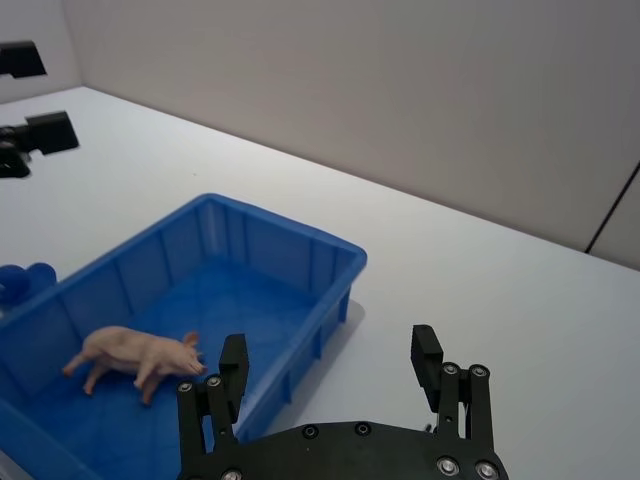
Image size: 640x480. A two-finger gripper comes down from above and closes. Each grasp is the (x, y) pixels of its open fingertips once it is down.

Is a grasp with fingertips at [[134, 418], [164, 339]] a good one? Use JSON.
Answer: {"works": true}

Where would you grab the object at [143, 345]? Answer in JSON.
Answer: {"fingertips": [[126, 430], [166, 331]]}

